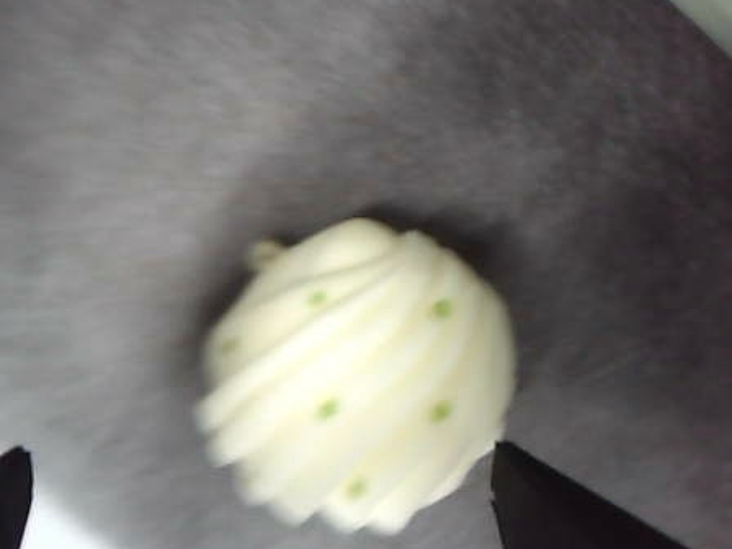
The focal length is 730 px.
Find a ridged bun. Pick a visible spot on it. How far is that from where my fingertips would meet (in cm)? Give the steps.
Where the fingertips would meet: pixel (267, 470), depth: about 12.3 cm
Ridged bun: pixel (361, 374), depth: about 12.1 cm
Forward = object depth - fingertip depth = 12.1 - 12.3 = -0.2 cm
Right of the fingertips: about 1.6 cm
Down from the fingertips: about -1.6 cm
Distance = sqrt(forward^2 + right^2 + down^2) = sqrt((-0.2)^2 + 1.6^2 + (-1.6)^2) = 2.3 cm
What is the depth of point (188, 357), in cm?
15.2
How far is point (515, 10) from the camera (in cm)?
13.5
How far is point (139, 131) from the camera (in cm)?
14.4
